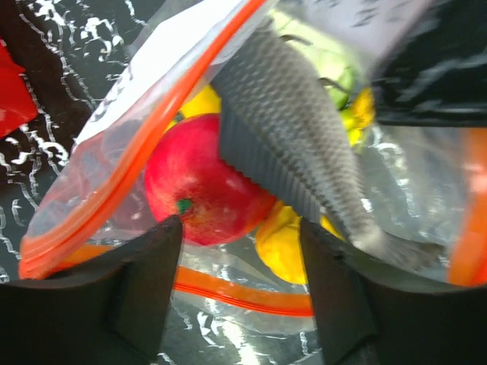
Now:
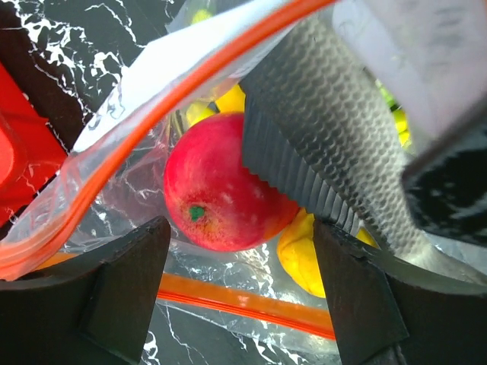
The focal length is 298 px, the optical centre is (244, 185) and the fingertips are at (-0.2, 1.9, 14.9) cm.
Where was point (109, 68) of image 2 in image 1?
[101, 34]
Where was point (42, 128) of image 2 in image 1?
[15, 77]
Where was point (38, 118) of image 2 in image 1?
[14, 66]
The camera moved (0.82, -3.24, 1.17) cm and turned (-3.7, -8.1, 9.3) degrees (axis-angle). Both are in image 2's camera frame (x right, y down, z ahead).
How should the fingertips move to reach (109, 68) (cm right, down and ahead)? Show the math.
In image 1: (101, 34)
Lens distortion: small
With the camera's turn undone = (101, 34) rotated by (3.7, 8.1, -9.3) degrees = (123, 41)
Shift in y = 41 - 68 = -27 px
Pixels from centre = 41 - 185 = -144 px
Depth = (focal length * move down - pixels from centre * move ahead) / shift = (298 * (-3.24) - (-144) * 1.17) / (-27) = (-965.52 - (-168.48)) / (-27) = -797.04 / (-27) = 29.5 cm
Right of the camera ≈ -13.6 cm
Down from the camera ≈ -11.8 cm
Offset = (right, down, depth) - fingertips = (-13.6, -11.8, 29.5) - (-0.2, 1.9, 14.9) = (-13.4, -13.7, 14.6) cm
Would the fingertips close on that exact spot? no
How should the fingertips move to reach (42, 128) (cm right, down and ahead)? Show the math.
In image 1: (15, 77)
Lens distortion: small
With the camera's turn undone = (15, 77) rotated by (3.7, 8.1, -9.3) degrees = (58, 99)
Shift in y = 99 - 128 = -29 px
Pixels from centre = 99 - 185 = -86 px
Depth = (focal length * move down - pixels from centre * move ahead) / shift = (298 * (-3.24) - (-86) * 1.17) / (-29) = (-965.52 - (-100.62)) / (-29) = -864.9 / (-29) = 29.8 cm
Right of the camera ≈ -20.6 cm
Down from the camera ≈ -5.8 cm
Offset = (right, down, depth) - fingertips = (-20.6, -5.8, 29.8) - (-0.2, 1.9, 14.9) = (-20.4, -7.7, 14.9) cm
Would the fingertips close on that exact spot? no
